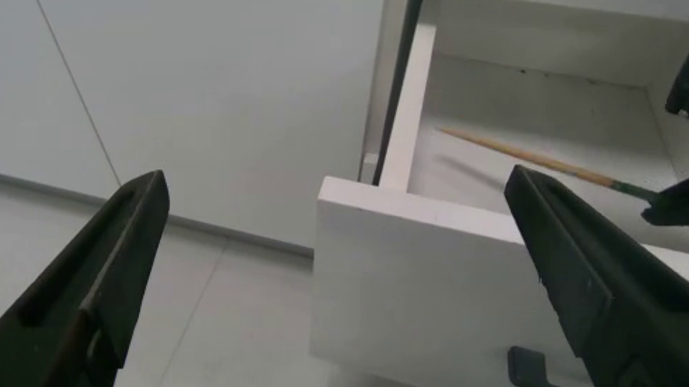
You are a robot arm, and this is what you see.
Distance of pixel (410, 243) from the lens?
Answer:
It's about 233 mm away.
Pixel (390, 285) is how far from the camera?
Answer:
Estimated at 264 mm.
Checking: how far is pixel (355, 110) from my camera right now?
Answer:
Roughly 480 mm.
What's the range from the camera to pixel (364, 348)?
Answer:
Roughly 328 mm.
Depth check: which is nearer the camera, pixel (89, 351) or pixel (271, 246)?
Answer:
Pixel (89, 351) is nearer the lens.
